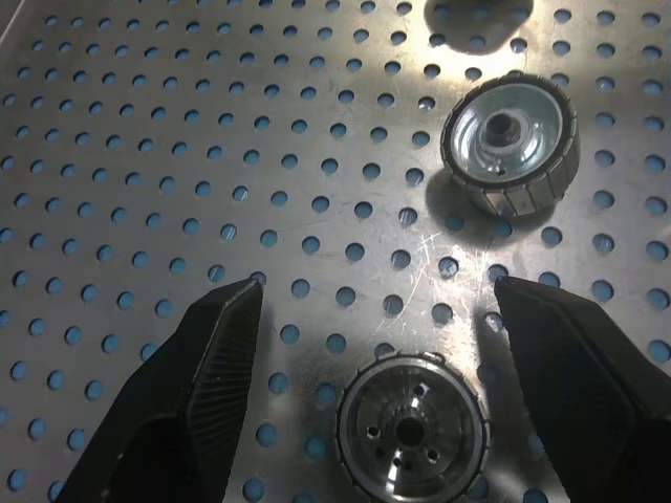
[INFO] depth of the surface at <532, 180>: 4 in
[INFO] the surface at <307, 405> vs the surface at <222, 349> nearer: The surface at <222, 349>
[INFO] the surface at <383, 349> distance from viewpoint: 5 in
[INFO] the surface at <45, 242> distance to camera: 6 in
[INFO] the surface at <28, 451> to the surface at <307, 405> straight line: 4 in
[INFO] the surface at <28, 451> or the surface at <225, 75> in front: The surface at <28, 451>
